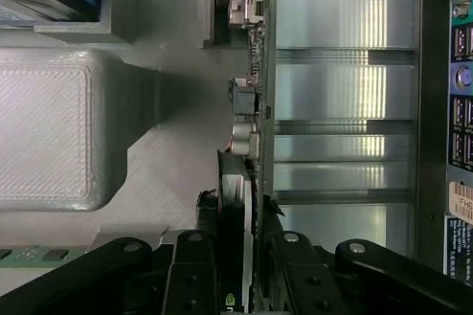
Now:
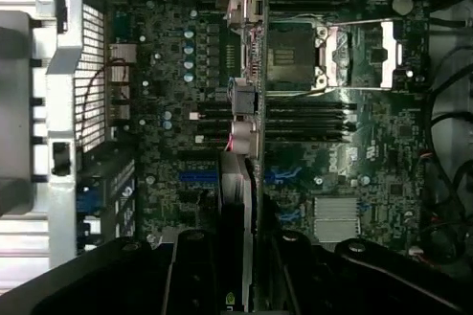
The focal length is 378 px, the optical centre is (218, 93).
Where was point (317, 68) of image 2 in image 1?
out of view
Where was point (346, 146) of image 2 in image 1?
out of view
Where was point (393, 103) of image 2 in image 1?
out of view
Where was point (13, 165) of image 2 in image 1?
hidden
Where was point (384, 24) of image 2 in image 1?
out of view
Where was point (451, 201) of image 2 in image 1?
out of view
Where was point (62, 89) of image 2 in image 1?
out of view
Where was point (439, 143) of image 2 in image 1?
out of view
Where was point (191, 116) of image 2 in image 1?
out of view
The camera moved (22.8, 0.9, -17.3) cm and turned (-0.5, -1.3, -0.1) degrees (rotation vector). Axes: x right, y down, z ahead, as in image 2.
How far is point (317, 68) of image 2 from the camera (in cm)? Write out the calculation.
Match in image 1: out of view, so can't triangulate
Depth by eye ≈ 36.4 cm
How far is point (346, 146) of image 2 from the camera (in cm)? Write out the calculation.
Match in image 1: out of view, so can't triangulate
Depth by eye ≈ 36.9 cm
